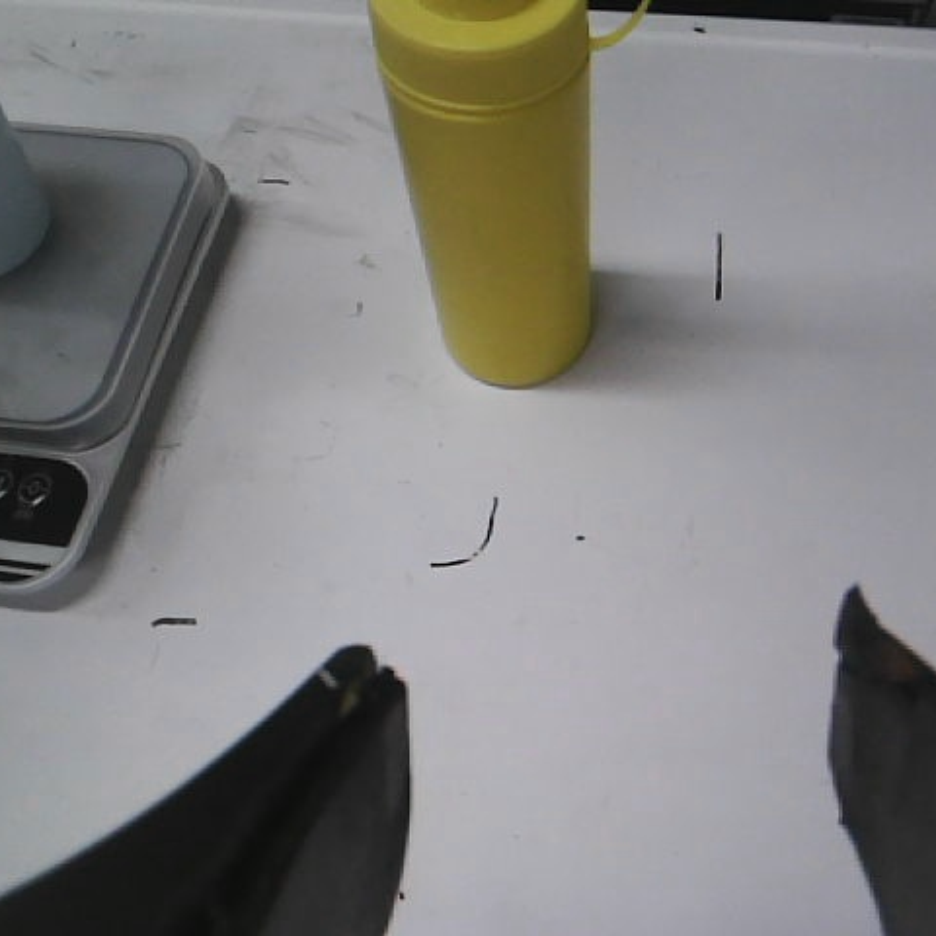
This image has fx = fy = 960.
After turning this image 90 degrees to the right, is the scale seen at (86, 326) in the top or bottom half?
top
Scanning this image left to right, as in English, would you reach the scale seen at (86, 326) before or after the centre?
before
